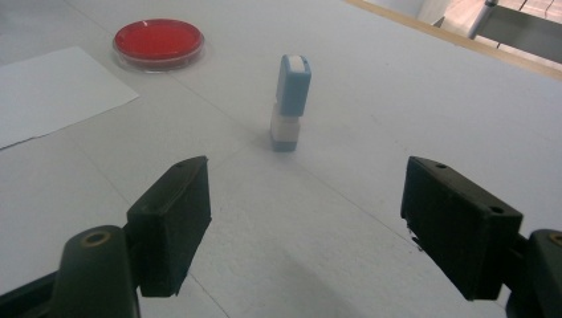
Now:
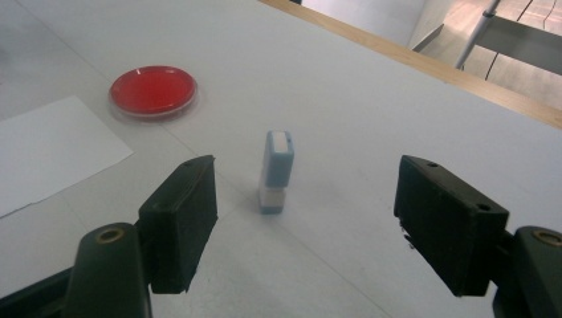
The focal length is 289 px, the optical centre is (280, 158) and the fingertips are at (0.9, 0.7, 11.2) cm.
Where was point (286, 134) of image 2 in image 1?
[302, 58]
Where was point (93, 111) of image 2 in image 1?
[96, 60]
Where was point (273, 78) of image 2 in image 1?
[281, 36]
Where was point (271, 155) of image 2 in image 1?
[286, 75]
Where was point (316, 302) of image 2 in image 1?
[334, 231]
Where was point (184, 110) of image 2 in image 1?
[191, 60]
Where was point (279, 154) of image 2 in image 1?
[296, 74]
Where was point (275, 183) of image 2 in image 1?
[289, 111]
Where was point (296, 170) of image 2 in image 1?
[309, 111]
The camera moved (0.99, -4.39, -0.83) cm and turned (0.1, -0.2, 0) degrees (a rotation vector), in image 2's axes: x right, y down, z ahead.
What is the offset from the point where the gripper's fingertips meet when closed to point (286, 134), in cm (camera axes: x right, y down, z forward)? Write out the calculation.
Match in image 1: (302, 58)
Lens distortion: small
Without the rotation = (302, 58) rotated by (-0.1, 0.2, 0) degrees = (303, 59)
Parallax in y = 59 - 134 = -75 px
Pixels from centre = 59 - 158 = -99 px
Depth = (focal length * move down - pixels from centre * move ahead) / parallax = (289 * (-4.39) - (-99) * (-0.83)) / (-75) = (-1268.71 - 82.17) / (-75) = -1350.88 / (-75) = 18.0 cm
Right of the camera = (x - centre x) * depth / focal length = (286 - 280) * 18.0 / 289 = 0.4 cm
Down from the camera = (y - centre y) * depth / focal length = (134 - 158) * 18.0 / 289 = -1.5 cm
Offset = (right, down, depth) - fingertips = (0.4, -1.5, 18.0) - (0.9, 0.7, 11.2) = (-0.5, -2.2, 6.8) cm
Between the fingers? no
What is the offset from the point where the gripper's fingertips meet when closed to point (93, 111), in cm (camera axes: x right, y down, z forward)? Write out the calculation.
Match in image 1: (96, 60)
Lens distortion: small
Without the rotation = (96, 60) rotated by (-0.1, 0.2, 0) degrees = (98, 61)
Parallax in y = 61 - 111 = -50 px
Pixels from centre = 61 - 158 = -97 px
Depth = (focal length * move down - pixels from centre * move ahead) / parallax = (289 * (-4.39) - (-97) * (-0.83)) / (-50) = (-1268.71 - 80.51) / (-50) = -1349.22 / (-50) = 27.0 cm
Right of the camera = (x - centre x) * depth / focal length = (93 - 280) * 27.0 / 289 = -17.5 cm
Down from the camera = (y - centre y) * depth / focal length = (111 - 158) * 27.0 / 289 = -4.4 cm
Offset = (right, down, depth) - fingertips = (-17.5, -4.4, 27.0) - (0.9, 0.7, 11.2) = (-18.4, -5.1, 15.8) cm
Between the fingers? no
